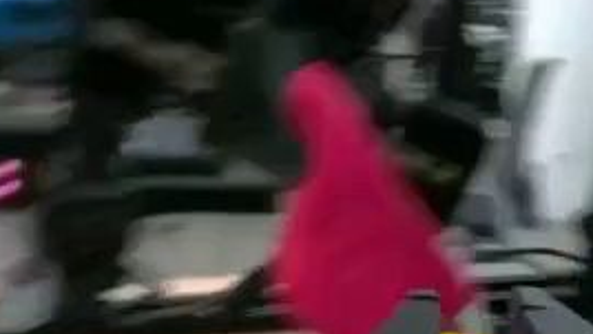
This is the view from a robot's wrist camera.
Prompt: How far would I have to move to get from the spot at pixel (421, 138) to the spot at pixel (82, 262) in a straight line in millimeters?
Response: 466

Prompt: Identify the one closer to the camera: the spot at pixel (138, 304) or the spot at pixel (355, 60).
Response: spot at pixel (355, 60)

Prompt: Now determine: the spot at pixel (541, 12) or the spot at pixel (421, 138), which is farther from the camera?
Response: spot at pixel (541, 12)

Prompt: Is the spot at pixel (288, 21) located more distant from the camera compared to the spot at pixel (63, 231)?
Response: no

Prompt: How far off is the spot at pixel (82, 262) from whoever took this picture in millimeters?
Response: 717

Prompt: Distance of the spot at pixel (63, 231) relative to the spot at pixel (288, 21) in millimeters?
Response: 429

